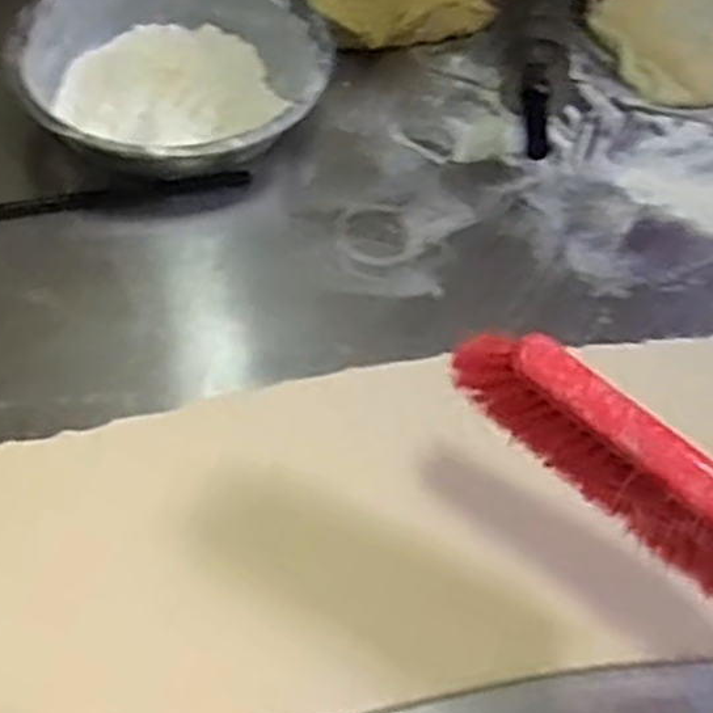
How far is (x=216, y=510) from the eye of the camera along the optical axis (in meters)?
0.832

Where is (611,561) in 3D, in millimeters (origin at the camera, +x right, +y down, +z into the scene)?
(215, 170, 873)

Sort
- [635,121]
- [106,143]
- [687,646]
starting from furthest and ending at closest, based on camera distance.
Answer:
1. [635,121]
2. [106,143]
3. [687,646]

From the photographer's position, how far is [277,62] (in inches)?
45.01

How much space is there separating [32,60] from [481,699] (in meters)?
0.790

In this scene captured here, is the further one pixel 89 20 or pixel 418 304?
pixel 89 20

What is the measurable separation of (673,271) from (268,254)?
442 mm

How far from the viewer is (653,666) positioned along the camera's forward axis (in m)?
0.810

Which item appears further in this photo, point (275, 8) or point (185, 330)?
point (275, 8)

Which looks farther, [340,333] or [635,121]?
[635,121]

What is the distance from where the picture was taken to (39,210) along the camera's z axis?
98.8 centimetres

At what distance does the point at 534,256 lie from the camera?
105.6 cm

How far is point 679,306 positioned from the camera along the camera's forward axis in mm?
1041

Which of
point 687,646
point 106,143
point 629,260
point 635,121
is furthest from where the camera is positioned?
point 635,121

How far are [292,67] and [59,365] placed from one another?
0.457m

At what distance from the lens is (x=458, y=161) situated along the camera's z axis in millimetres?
1128

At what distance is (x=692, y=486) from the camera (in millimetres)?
692

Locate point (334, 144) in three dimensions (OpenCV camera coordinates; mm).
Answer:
(-26, -255, 1130)

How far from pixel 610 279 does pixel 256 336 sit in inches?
15.36

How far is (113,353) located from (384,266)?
0.297m

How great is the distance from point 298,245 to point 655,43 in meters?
0.585

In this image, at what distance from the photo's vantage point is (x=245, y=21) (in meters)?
1.140

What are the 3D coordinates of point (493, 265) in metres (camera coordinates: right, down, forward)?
(0.146, -0.100, 1.039)
